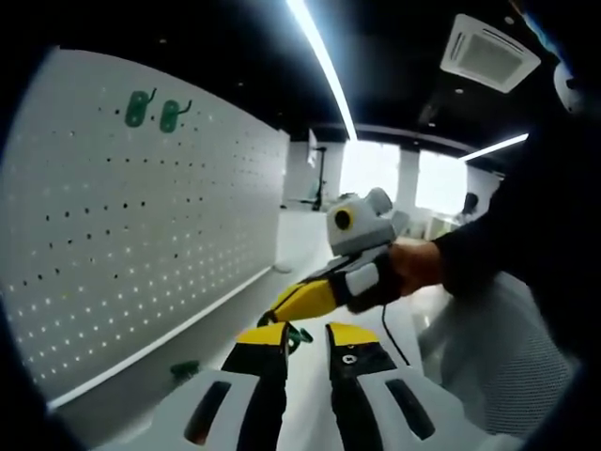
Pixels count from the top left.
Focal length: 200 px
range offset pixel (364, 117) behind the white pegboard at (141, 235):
377.7 centimetres
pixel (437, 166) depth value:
416.3 centimetres
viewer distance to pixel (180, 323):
25.0 centimetres
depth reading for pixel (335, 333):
8.7 centimetres
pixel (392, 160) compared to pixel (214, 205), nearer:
Pixel (214, 205)
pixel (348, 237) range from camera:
22.9 centimetres
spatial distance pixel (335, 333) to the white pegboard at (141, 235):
23.3 centimetres
